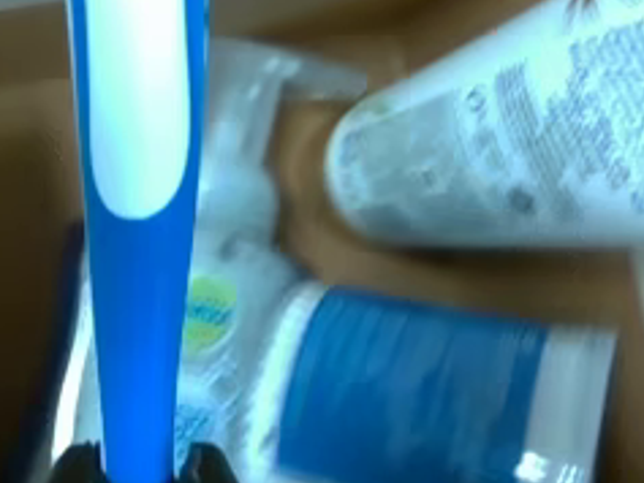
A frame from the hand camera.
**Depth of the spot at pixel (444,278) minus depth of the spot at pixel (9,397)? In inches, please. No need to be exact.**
2

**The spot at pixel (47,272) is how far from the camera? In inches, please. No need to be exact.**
11

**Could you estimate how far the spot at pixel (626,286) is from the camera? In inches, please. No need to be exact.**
10

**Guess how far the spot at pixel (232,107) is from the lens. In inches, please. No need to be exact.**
11

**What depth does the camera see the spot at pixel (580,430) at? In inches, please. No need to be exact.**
9

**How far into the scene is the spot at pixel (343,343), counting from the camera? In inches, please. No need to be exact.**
9

